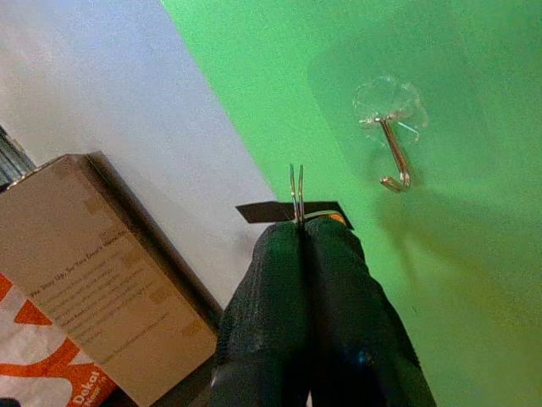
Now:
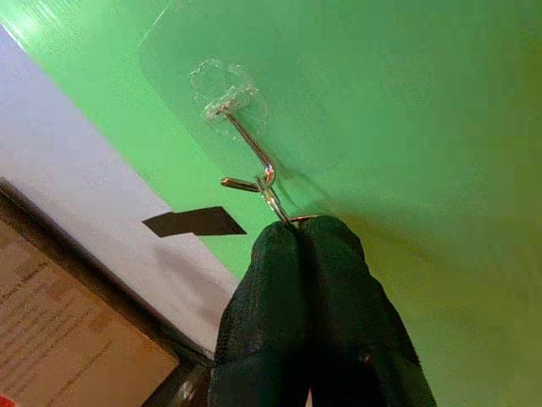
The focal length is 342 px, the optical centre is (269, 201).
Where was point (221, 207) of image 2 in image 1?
[337, 202]
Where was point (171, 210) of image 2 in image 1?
[275, 200]
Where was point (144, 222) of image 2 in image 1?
[237, 207]
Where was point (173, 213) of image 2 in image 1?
[276, 202]
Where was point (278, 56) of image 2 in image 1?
[456, 82]
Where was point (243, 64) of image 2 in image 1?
[417, 84]
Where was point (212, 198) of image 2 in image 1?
[331, 193]
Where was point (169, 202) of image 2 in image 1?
[276, 192]
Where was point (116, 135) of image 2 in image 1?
[249, 127]
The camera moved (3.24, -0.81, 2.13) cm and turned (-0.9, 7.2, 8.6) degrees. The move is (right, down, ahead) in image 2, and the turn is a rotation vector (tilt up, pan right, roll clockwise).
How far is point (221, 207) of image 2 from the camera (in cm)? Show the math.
Match in image 1: (337, 202)
Lens distortion: small
With the camera's turn undone = (337, 202) rotated by (0.9, -7.2, -8.6) degrees = (292, 190)
Disparity in x = 292 - 221 = 71 px
Pixels from centre = 292 - 269 = 23 px
Depth = (focal length * move right - pixels from centre * move ahead) / disparity = (342 * 3.24 - 23 * 2.13) / 71 = (1108.08 - 48.99) / 71 = 1059.09 / 71 = 14.9 cm
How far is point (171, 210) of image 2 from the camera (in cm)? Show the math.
Match in image 1: (275, 200)
Lens distortion: small
With the camera's turn undone = (275, 200) rotated by (0.9, -7.2, -8.6) degrees = (231, 197)
Disparity in x = 231 - 171 = 60 px
Pixels from centre = 231 - 269 = -38 px
Depth = (focal length * move right - pixels from centre * move ahead) / disparity = (342 * 3.24 - (-38) * 2.13) / 60 = (1108.08 - (-80.94)) / 60 = 1189.02 / 60 = 19.8 cm
